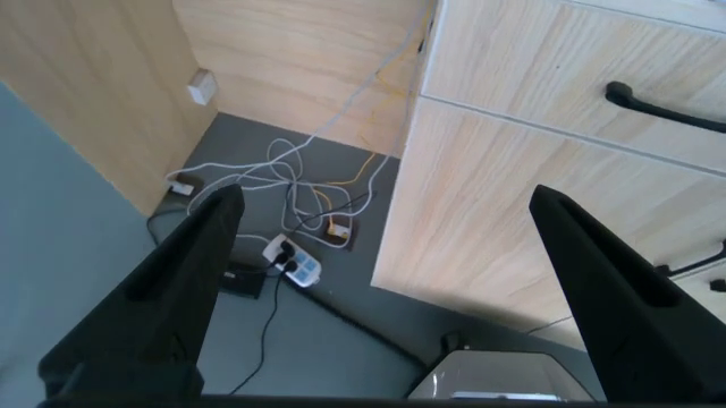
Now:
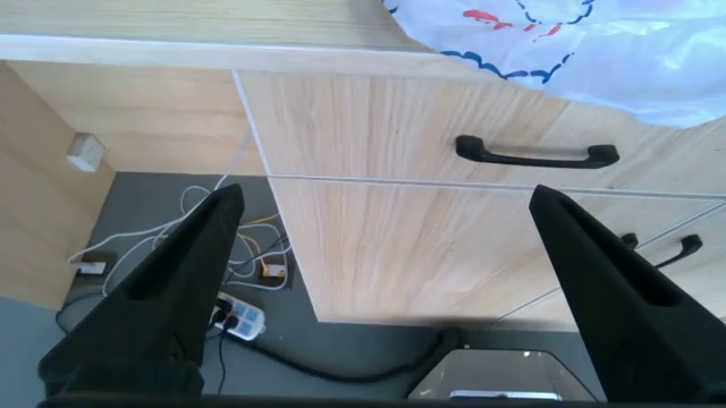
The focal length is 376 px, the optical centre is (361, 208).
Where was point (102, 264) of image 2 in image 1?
[191, 187]
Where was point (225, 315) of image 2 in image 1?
[286, 258]
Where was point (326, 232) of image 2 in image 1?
[436, 171]
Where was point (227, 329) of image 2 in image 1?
[286, 271]
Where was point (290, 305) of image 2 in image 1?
[347, 264]
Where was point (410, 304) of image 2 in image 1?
[469, 282]
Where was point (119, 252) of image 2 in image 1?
[206, 181]
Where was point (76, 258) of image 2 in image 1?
[172, 176]
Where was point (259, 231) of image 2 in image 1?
[331, 192]
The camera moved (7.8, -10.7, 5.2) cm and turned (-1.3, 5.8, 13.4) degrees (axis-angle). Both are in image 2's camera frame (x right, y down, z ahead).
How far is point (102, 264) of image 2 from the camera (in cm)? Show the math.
Match in image 1: (191, 187)
Lens distortion: small
Corrected for the turn = (191, 187) rotated by (1.3, -5.8, -13.4) degrees = (142, 224)
Shift in x = 142 - 102 = 40 px
Pixels from centre = 142 - 361 = -219 px
Depth = (focal length · move right - pixels from centre · move ahead) / shift = (376 · 7.8 - (-219) · 5.2) / 40 = (2932.8 - (-1138.8)) / 40 = 4071.6 / 40 = 101.8 cm
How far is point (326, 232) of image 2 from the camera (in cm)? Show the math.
Match in image 1: (436, 171)
Lens distortion: small
Corrected for the turn = (436, 171) rotated by (1.3, -5.8, -13.4) degrees = (386, 151)
Shift in y = 151 - 232 = -81 px
Pixels from centre = 151 - 208 = -57 px
Depth = (focal length · move down - pixels from centre · move ahead) / shift = (376 · (-10.7) - (-57) · 5.2) / (-81) = (-4023.2 - (-296.4)) / (-81) = -3726.8 / (-81) = 46.0 cm
